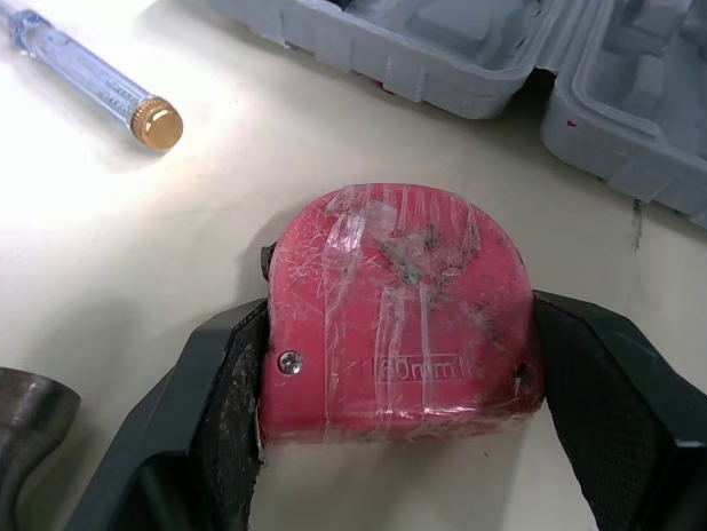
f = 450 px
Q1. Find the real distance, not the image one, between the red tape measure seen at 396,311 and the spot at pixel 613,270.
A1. roughly 7.2 cm

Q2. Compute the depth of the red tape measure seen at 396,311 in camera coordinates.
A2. Maybe 8.9 cm.

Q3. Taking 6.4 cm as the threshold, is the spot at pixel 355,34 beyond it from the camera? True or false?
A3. True

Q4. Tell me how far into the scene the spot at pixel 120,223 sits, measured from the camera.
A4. Depth: 11.3 cm.

